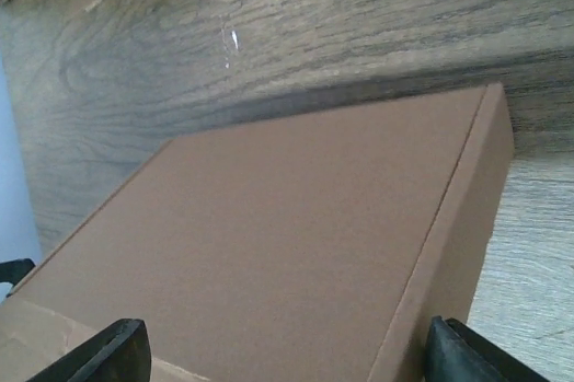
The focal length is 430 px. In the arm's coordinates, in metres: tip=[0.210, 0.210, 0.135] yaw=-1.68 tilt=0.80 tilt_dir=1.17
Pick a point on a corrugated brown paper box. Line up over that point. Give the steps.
Corrugated brown paper box: pixel (286, 254)
Going straight down, the gripper lands at: (305, 333)
Offset right in the image ≈ -0.026 m
Offset up in the image ≈ 0.006 m
Image right, in the arm's axes = (cos(yaw), sin(yaw)) = (cos(-1.68), sin(-1.68)) = (-0.109, -0.994)
Image up, in the arm's axes = (-sin(yaw), cos(yaw)) = (0.994, -0.109)
Move = offset right · image right + offset up · image up = -0.026 · (-0.109, -0.994) + 0.006 · (0.994, -0.109) = (0.009, 0.025) m
Goal = tip + move = (0.210, 0.210) + (0.009, 0.025) = (0.219, 0.235) m
Distance to move = √(0.009² + 0.025²) = 0.027 m
Lined up to begin with (within 0.02 m)? 0.027 ≥ 0.02, so no
